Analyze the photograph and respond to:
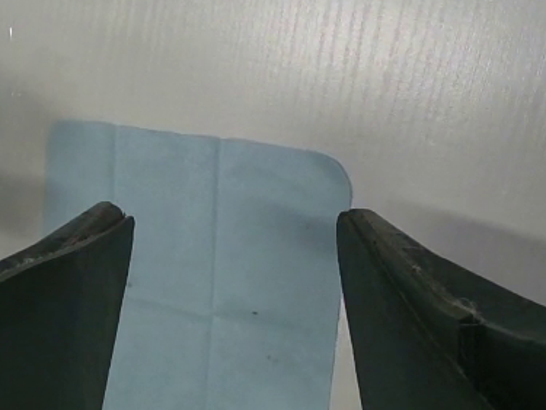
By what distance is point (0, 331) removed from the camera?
0.073 meters

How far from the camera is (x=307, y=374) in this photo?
21.6cm

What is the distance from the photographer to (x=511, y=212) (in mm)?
181

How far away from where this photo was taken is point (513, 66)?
0.174m

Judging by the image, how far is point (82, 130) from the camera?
23.8 cm

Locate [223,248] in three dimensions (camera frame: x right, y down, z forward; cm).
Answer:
(-1.9, 1.6, 22.1)

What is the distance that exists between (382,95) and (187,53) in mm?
77

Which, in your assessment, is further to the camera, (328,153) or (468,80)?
(328,153)

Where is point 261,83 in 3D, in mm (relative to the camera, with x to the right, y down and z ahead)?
(-4, -44, 206)

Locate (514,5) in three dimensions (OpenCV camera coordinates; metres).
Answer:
(0.073, -0.060, 0.171)

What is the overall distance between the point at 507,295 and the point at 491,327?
0.065ft

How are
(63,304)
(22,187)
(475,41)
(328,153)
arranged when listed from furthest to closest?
1. (22,187)
2. (328,153)
3. (475,41)
4. (63,304)

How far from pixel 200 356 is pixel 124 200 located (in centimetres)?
7.0

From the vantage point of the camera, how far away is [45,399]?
0.090 metres

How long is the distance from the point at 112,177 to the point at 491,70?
0.150 m

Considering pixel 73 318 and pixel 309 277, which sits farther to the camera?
pixel 309 277

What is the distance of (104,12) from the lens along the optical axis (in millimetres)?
226

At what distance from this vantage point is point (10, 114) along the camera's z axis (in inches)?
9.95

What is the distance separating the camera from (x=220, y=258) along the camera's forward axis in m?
0.222

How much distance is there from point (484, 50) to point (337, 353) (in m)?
0.114

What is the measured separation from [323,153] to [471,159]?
0.048 metres

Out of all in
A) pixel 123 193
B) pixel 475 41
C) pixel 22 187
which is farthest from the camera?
pixel 22 187

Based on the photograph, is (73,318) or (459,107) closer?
(73,318)
